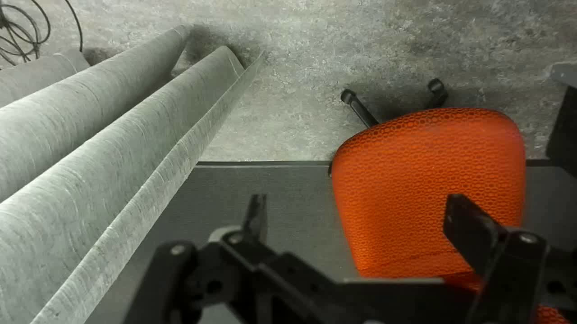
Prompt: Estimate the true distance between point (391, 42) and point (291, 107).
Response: 0.47 meters.

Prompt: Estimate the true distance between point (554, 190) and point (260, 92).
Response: 1.39 meters.

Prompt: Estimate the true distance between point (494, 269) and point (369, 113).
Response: 1.29 meters.

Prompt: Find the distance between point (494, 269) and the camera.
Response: 0.09 meters.

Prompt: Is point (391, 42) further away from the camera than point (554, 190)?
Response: No.

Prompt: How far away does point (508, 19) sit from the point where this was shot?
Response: 1.20 meters.

